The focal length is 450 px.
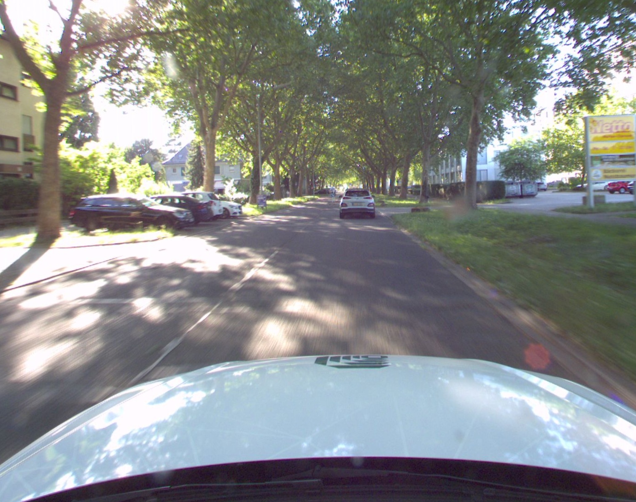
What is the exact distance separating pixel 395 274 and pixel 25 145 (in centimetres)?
2761

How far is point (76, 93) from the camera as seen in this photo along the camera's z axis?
14264mm

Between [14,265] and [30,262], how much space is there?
0.34 m

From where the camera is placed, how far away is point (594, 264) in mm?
7147

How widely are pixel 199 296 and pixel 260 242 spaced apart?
6.68 meters

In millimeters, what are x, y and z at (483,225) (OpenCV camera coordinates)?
(5218, -804, 13731)

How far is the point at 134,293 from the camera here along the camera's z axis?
710 centimetres

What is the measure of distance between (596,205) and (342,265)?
19737mm

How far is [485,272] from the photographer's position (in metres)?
7.49

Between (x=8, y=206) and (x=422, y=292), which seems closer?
(x=422, y=292)

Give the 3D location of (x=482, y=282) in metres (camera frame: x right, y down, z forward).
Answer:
(2.63, 0.48, 7.10)

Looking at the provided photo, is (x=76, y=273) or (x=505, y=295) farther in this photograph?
(x=76, y=273)

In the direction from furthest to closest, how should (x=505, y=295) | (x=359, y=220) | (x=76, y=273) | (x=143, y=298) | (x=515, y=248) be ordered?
(x=359, y=220), (x=515, y=248), (x=76, y=273), (x=143, y=298), (x=505, y=295)

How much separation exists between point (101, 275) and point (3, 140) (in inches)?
818

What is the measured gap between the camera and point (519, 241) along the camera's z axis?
33.1 ft

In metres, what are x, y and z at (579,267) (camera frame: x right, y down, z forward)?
(3.79, 0.23, 6.34)

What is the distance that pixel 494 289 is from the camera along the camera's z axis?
659 cm

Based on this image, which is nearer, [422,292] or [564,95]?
[422,292]

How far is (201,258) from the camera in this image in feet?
34.5

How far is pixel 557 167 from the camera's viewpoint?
57115mm

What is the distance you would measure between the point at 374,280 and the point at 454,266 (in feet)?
6.88

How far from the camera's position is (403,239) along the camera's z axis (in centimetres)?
1329

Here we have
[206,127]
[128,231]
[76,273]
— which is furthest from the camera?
[206,127]
